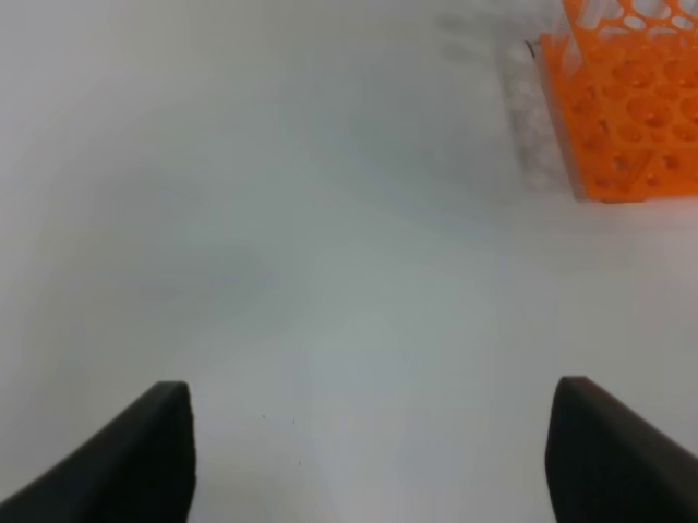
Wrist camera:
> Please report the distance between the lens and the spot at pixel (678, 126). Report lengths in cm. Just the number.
40.7
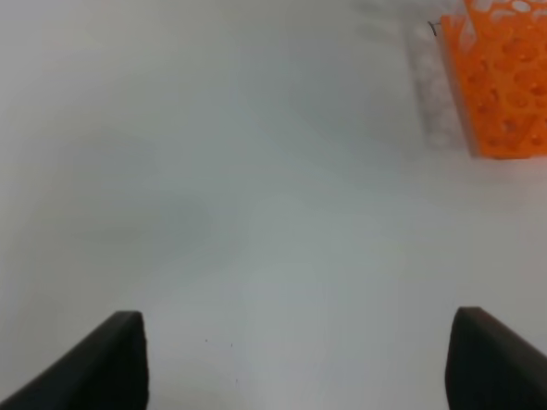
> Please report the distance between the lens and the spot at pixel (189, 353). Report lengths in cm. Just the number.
35.3
